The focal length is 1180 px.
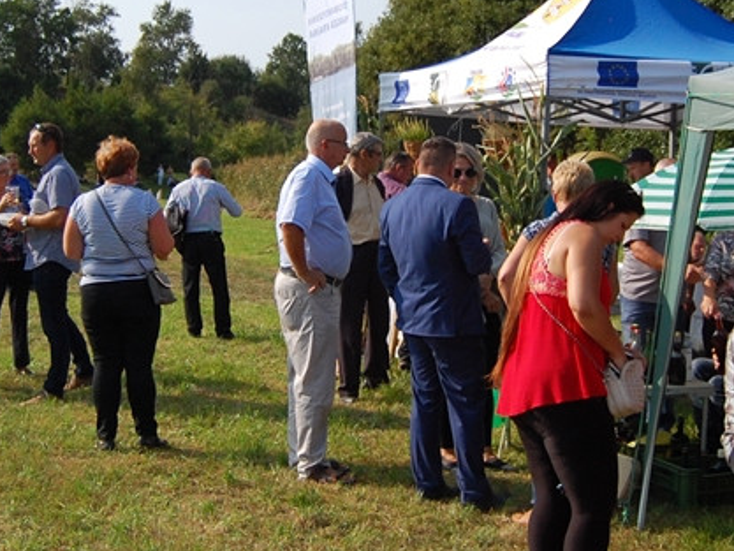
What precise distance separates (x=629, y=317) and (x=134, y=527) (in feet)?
10.2

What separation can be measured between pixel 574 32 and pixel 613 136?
37.7 feet

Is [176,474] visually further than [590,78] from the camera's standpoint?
No

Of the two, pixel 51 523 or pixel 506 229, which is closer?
pixel 51 523

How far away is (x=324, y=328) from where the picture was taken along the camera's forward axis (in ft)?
19.4

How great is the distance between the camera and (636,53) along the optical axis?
9.66m

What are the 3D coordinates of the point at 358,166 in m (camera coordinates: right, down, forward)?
(-0.05, -0.67, 7.08)

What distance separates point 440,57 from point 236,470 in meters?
33.0

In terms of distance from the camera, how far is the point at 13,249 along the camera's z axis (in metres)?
8.05

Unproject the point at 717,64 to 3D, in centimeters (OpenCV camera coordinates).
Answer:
(293, -177, 975)

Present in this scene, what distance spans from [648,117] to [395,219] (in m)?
6.65

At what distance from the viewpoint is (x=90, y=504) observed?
18.5 feet

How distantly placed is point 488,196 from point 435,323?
279 centimetres

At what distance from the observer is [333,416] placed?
737 centimetres

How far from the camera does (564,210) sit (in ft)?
14.0

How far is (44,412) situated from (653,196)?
396 cm

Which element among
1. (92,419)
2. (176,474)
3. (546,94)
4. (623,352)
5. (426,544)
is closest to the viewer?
(623,352)

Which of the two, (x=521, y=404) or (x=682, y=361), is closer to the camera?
(x=521, y=404)

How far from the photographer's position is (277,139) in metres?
45.3

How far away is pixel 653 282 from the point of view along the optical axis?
6809mm

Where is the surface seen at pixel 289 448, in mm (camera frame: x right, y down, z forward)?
(-407, 897, 6264)

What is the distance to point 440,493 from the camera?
576cm

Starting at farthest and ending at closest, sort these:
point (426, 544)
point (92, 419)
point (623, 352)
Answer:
1. point (92, 419)
2. point (426, 544)
3. point (623, 352)
